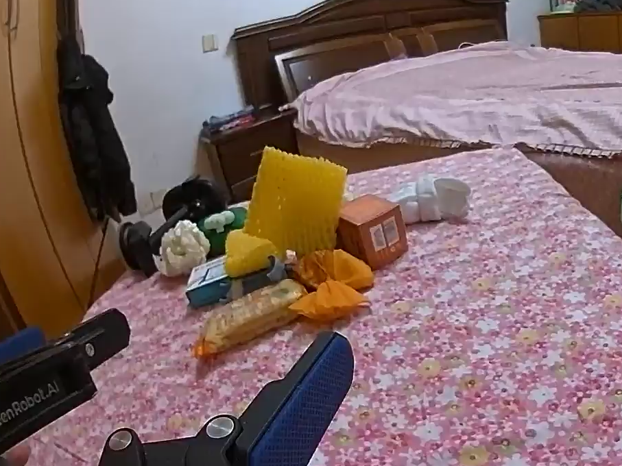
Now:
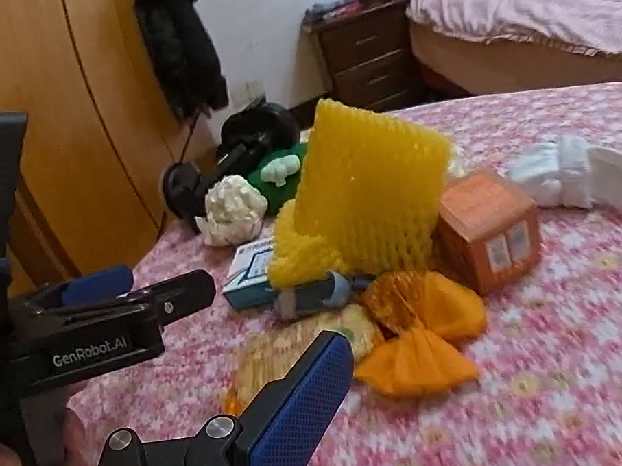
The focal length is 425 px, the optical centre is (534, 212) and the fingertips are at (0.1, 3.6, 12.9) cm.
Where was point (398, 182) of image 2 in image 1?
[314, 196]
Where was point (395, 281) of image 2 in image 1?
[314, 255]
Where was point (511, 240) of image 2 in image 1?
[386, 229]
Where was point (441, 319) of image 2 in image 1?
[344, 274]
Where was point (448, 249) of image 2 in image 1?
[347, 241]
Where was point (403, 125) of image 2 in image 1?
[317, 160]
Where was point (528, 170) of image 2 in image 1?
[396, 197]
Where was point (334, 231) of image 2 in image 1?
[272, 234]
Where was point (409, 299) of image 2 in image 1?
[323, 264]
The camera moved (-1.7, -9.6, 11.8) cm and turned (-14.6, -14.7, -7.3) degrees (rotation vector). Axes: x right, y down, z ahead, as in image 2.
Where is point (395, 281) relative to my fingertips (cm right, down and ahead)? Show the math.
Same point in image 1: (314, 255)
Lens distortion: noticeable, but triangulation still works here
With the camera's turn undone = (314, 255) rotated by (14.6, 14.7, 7.3) degrees = (440, 127)
Shift in y = 127 - 281 = -154 px
Pixels from centre = 127 - 212 = -85 px
Depth = (focal length * move down - pixels from centre * move ahead) / shift = (425 * (-9.6) - (-85) * 11.8) / (-154) = (-4080 - (-1003)) / (-154) = -3077 / (-154) = 20.0 cm
Right of the camera: about -6.9 cm
Down from the camera: about 3.4 cm
From the fingertips = (right, down, depth) - fingertips = (-6.9, 3.4, 20.0) - (0.1, 3.6, 12.9) = (-7.0, -0.2, 7.1) cm
Between the fingers? no
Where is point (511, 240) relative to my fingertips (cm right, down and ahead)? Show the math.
Same point in image 1: (386, 229)
Lens distortion: small
With the camera's turn undone = (386, 229) rotated by (14.6, 14.7, 7.3) degrees = (504, 109)
Shift in y = 109 - 240 = -131 px
Pixels from centre = 109 - 212 = -103 px
Depth = (focal length * move down - pixels from centre * move ahead) / shift = (425 * (-9.6) - (-103) * 11.8) / (-131) = (-4080 - (-1215.4)) / (-131) = -2864.6 / (-131) = 21.9 cm
Right of the camera = (x - centre x) * depth / focal length = (511 - 534) * 21.9 / 425 = -1.2 cm
Down from the camera = (y - centre y) * depth / focal length = (240 - 212) * 21.9 / 425 = 1.4 cm
From the fingertips = (right, down, depth) - fingertips = (-1.2, 1.4, 21.9) - (0.1, 3.6, 12.9) = (-1.3, -2.2, 9.0) cm
Between the fingers? no
